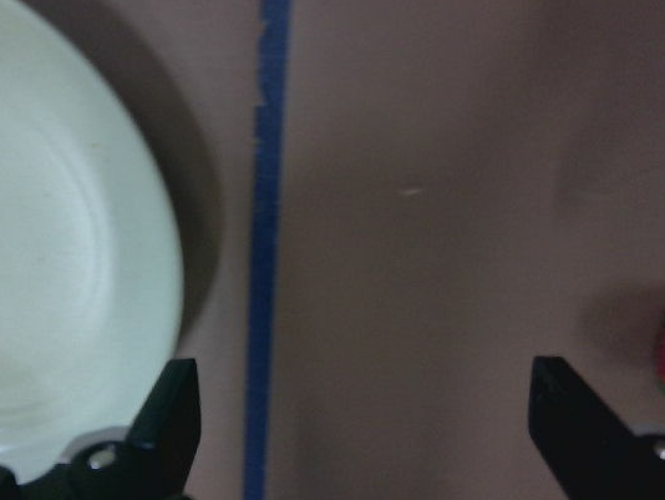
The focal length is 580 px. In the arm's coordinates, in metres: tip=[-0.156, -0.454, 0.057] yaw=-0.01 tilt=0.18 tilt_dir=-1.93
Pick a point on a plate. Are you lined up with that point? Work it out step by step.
Plate: at (46, 253)
Where the gripper would land: (365, 282)
Offset right in the image: about -0.116 m
Offset up in the image: about 0.014 m
Image right, in the arm's axes = (cos(yaw), sin(yaw)) = (cos(-0.01), sin(-0.01)) = (1.000, -0.010)
Image up, in the arm's axes = (-sin(yaw), cos(yaw)) = (0.010, 1.000)
Move = offset right * image right + offset up * image up = -0.116 * (1.000, -0.010) + 0.014 * (0.010, 1.000) = (-0.116, 0.015) m
Target = tip + move = (-0.156, -0.454) + (-0.116, 0.015) = (-0.272, -0.439) m
Distance to move = sqrt((-0.116)^2 + 0.015^2) = 0.117 m
Lined up (within 0.02 m)? 0.117 >= 0.02, so no
